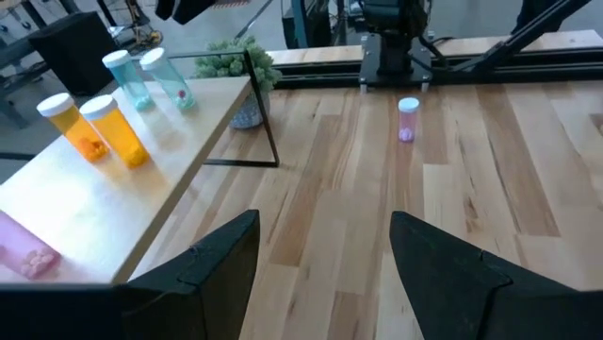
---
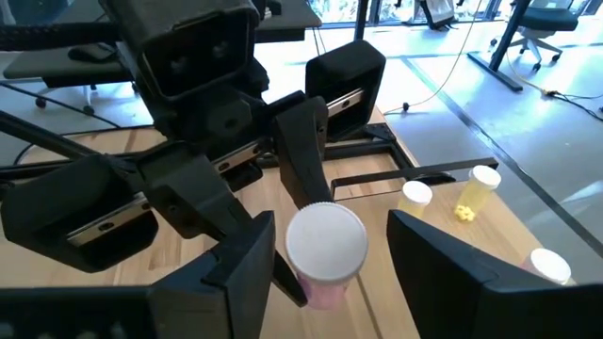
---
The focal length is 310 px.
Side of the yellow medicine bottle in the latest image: right.
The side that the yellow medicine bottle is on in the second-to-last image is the left.
